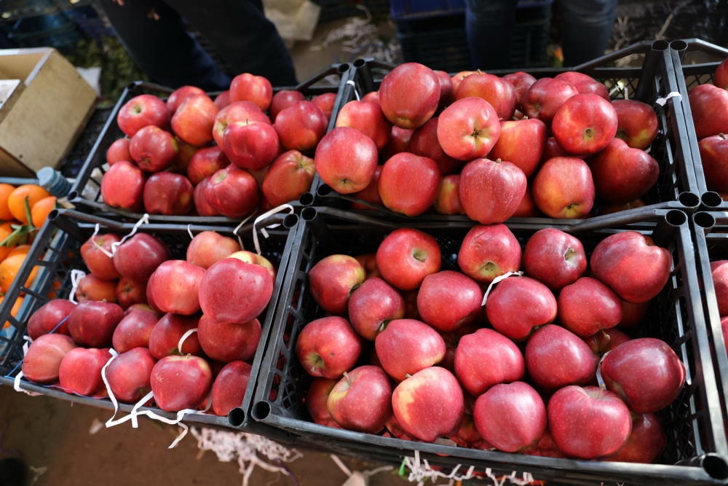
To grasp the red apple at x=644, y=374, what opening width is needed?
It measures about 7.9 centimetres.

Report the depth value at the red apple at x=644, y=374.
Close to 50.7 centimetres.

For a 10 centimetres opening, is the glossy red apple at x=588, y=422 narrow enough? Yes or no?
yes

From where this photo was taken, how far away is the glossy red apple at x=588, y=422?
Estimated at 49.6 centimetres.

